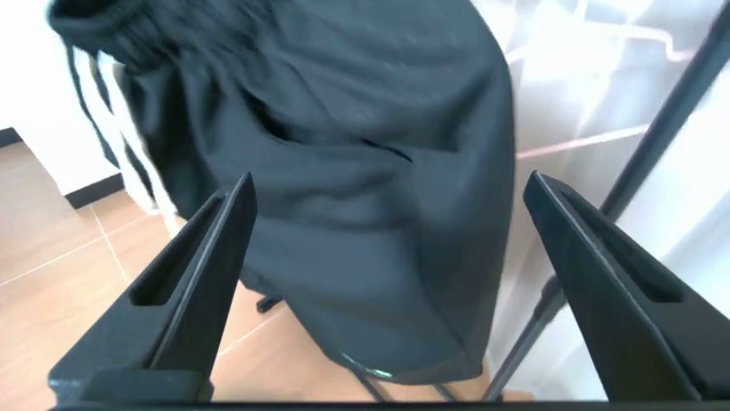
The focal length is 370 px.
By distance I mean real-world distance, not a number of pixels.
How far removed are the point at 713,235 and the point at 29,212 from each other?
241.8cm

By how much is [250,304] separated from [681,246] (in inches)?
51.85

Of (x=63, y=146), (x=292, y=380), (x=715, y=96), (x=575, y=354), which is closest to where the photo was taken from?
(x=715, y=96)

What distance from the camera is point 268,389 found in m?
1.21

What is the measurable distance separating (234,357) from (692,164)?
4.382 feet

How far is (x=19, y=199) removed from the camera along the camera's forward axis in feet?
5.82

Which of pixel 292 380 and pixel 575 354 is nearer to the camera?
pixel 575 354

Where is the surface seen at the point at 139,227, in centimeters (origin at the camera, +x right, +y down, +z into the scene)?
(-102.6, 9.5, 169.3)

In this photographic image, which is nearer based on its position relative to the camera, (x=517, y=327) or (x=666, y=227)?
(x=666, y=227)

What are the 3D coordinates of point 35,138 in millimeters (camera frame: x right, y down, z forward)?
(-1395, -295, 1557)

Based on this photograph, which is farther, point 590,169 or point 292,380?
point 292,380

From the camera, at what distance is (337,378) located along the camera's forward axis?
1244 mm

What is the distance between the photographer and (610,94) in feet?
2.00

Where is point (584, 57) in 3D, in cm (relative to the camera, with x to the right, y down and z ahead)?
(37.2, -24.9, 60.2)

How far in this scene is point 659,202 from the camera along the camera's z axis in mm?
625

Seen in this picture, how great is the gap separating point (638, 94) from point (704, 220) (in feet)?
0.80

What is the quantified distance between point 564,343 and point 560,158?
0.54 metres

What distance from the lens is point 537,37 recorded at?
620 millimetres

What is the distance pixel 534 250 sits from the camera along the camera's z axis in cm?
95.1

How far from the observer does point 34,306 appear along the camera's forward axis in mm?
1365

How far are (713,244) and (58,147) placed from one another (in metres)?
2.23

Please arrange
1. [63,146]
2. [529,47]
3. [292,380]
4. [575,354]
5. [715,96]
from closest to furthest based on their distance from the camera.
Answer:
[715,96], [529,47], [575,354], [292,380], [63,146]

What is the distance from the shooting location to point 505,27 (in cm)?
66.4
